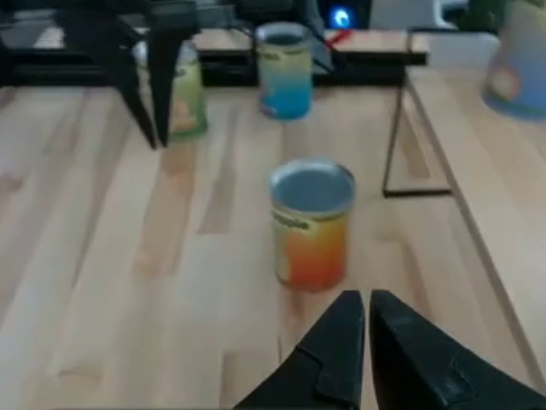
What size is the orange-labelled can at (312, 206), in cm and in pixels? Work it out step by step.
True span: about 11.0 cm
Edges: (312, 160), (312, 289)
Apparent span = 289 - 160 = 129 px
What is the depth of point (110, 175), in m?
0.503
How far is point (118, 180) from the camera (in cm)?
49.9
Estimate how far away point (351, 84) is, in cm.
66.1
